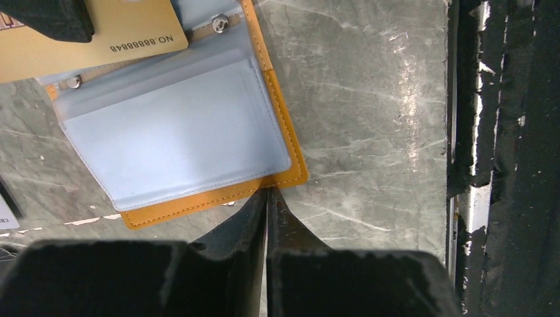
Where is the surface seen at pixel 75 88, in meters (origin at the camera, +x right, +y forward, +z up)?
(-0.091, 0.126, 0.032)

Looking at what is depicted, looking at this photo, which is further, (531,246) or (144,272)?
(531,246)

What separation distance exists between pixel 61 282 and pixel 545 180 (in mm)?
186

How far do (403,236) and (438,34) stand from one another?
0.104m

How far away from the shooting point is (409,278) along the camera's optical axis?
31mm

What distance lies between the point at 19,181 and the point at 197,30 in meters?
0.138

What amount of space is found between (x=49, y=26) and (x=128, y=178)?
0.225 feet

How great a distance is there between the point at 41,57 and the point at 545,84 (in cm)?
20.3

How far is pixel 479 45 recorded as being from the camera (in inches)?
4.49

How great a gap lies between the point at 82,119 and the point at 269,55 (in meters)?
0.087

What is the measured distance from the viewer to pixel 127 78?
0.396ft

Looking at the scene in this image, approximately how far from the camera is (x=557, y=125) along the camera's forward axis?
0.125 m

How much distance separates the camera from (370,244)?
0.163 meters

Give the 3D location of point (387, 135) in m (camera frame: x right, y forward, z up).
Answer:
(0.051, 0.134, 0.012)

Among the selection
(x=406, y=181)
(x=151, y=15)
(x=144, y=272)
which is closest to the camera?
(x=144, y=272)

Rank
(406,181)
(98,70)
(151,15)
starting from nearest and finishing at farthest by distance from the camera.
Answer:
(151,15) → (98,70) → (406,181)

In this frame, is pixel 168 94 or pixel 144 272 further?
pixel 168 94

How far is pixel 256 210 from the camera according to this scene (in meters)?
0.107

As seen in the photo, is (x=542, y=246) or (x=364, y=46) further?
(x=542, y=246)

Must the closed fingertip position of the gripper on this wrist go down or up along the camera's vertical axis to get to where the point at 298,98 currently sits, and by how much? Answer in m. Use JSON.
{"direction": "up", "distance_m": 0.045}

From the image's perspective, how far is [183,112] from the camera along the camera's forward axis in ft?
0.402

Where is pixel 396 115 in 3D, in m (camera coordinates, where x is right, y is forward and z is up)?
(0.053, 0.129, 0.020)

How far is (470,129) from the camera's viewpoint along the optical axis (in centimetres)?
12.9

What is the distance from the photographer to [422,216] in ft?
0.502

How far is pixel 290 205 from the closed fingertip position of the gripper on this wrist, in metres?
0.015

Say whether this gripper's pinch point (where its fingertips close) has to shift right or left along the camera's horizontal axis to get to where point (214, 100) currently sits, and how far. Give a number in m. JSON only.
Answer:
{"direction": "left", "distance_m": 0.021}

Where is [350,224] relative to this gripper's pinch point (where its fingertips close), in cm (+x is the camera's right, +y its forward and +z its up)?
(4.5, 0.9, -1.8)
